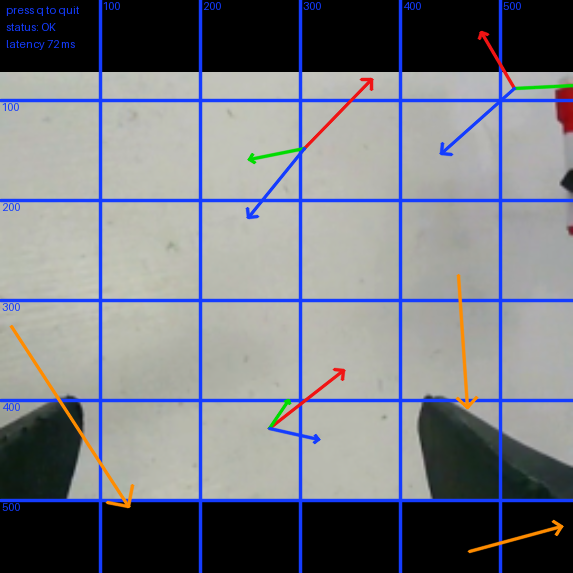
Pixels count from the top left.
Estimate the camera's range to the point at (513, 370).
About 456 mm.
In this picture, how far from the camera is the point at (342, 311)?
Close to 357 mm.
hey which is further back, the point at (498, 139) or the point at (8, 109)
It would be the point at (498, 139).
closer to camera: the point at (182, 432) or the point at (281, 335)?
The nearer one is the point at (182, 432).
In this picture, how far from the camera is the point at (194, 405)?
Maybe 286 mm.
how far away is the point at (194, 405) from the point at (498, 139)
Roughly 360 mm.
